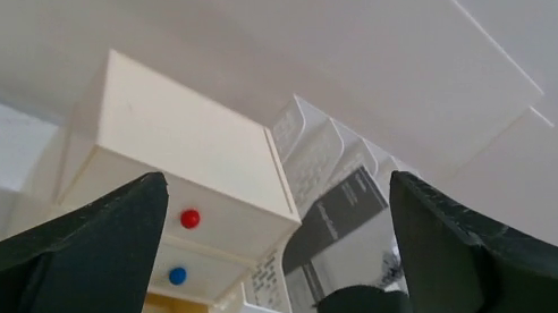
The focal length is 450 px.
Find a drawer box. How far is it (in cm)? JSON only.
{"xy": [138, 123], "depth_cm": 41.9}
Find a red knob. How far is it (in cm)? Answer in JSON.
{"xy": [189, 217], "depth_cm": 42.6}
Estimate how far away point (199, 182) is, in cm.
41.3
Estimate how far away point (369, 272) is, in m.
0.633
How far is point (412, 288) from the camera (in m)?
0.123
